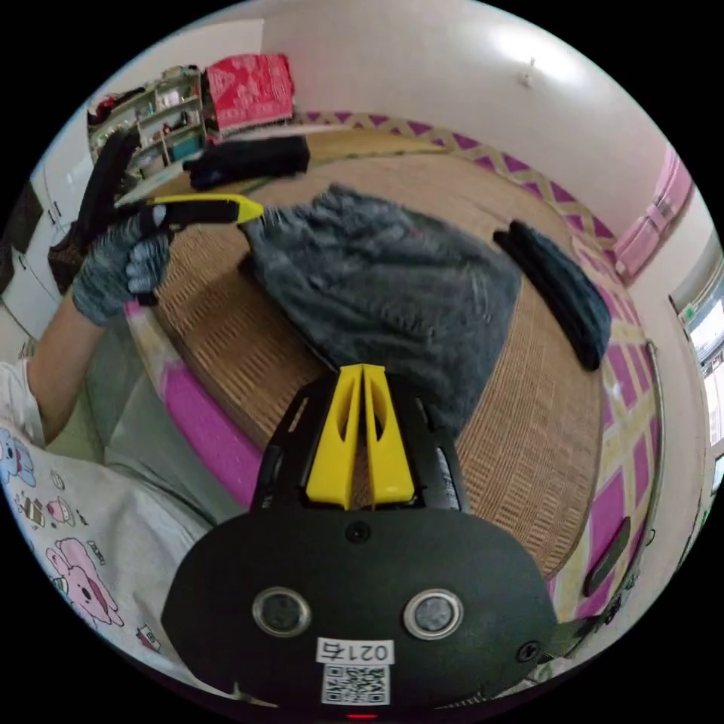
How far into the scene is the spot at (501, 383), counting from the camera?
It's 24.3cm away.
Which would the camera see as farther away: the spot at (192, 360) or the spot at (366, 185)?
The spot at (366, 185) is more distant.
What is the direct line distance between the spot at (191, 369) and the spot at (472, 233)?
My estimate is 61.8cm.
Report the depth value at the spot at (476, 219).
Close to 45.9cm.
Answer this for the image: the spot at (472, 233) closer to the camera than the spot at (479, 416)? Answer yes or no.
no
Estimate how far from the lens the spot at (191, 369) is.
That's 23.7cm.
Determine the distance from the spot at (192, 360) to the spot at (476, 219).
My estimate is 71.2cm.
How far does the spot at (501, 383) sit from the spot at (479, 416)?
Looks like 6.2cm.
